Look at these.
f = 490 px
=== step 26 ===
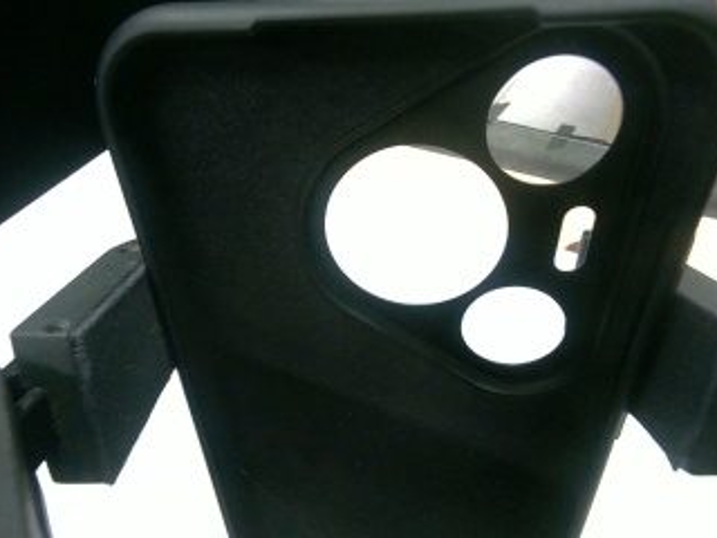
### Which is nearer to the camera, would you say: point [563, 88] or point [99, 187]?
point [99, 187]

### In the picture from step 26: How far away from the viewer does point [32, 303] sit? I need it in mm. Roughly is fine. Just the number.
432

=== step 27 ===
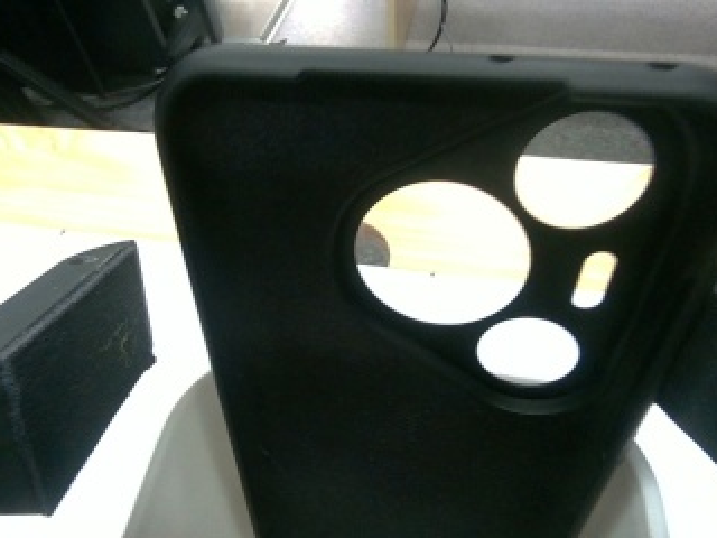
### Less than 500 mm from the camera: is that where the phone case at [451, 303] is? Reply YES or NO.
YES

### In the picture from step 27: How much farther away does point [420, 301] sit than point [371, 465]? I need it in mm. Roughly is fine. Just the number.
112

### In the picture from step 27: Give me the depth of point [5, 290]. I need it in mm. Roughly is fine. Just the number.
245

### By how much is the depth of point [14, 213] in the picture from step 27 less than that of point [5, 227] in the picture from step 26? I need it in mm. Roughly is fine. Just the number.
213

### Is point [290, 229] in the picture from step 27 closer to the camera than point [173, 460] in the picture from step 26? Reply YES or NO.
YES

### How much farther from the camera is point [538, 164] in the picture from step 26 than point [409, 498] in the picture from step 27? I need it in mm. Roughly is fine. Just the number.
1332

